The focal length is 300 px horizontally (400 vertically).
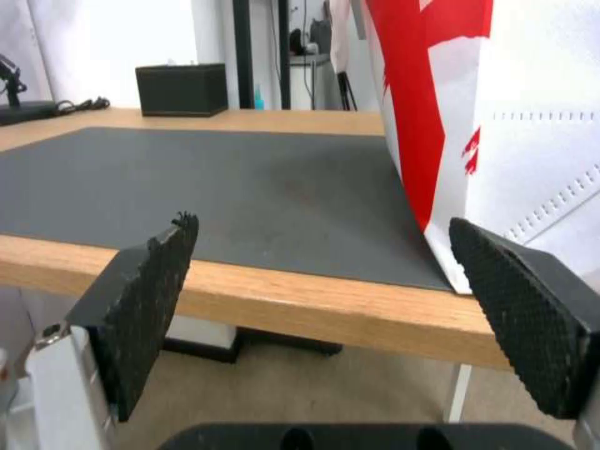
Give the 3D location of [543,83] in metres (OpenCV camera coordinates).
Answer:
(0.162, -0.070, 0.204)

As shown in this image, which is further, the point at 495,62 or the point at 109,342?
the point at 495,62

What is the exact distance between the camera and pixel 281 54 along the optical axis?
151.1cm

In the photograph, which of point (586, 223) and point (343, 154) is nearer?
point (586, 223)

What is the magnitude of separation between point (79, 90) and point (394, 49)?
1132mm

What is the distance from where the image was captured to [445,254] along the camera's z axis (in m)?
0.26

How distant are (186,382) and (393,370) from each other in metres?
0.81

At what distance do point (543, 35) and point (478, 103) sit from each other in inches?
1.80

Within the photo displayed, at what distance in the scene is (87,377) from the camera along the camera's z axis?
0.07m

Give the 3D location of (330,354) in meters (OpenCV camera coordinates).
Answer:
(0.117, 0.406, 1.254)

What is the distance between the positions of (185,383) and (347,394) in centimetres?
62.3

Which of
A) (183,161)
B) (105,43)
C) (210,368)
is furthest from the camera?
(210,368)

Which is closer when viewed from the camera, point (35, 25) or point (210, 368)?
point (35, 25)

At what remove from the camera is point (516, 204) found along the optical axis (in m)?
0.23

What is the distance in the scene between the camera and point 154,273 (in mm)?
97

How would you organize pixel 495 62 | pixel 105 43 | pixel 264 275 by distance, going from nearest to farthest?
pixel 495 62 → pixel 264 275 → pixel 105 43

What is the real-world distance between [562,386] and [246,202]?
336 millimetres

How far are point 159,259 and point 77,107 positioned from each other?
1061mm

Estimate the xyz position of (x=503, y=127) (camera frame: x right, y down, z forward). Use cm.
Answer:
(14.4, -5.1, 21.7)

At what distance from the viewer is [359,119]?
729 millimetres

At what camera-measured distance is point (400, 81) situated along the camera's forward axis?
10.26 inches

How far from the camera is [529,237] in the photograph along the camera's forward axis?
0.763ft

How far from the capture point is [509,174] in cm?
22.4
